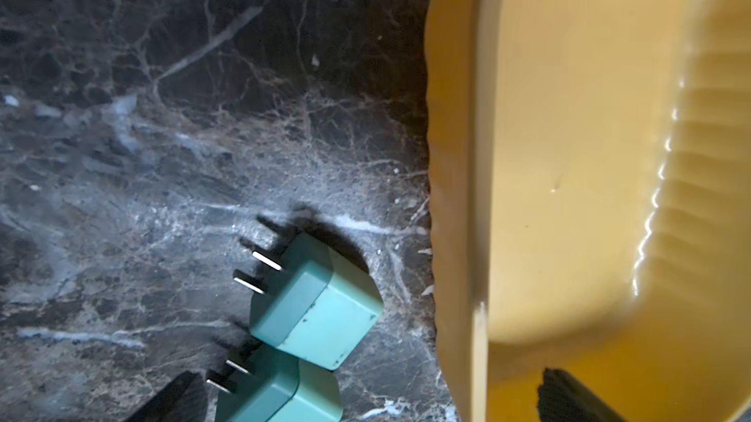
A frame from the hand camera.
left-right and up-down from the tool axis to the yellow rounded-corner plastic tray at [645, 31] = 13.0 centimeters to the right, 7.9 centimeters up
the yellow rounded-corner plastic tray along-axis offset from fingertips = 11.3 centimeters
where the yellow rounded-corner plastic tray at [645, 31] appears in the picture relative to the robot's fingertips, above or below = Above
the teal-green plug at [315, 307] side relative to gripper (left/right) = Left
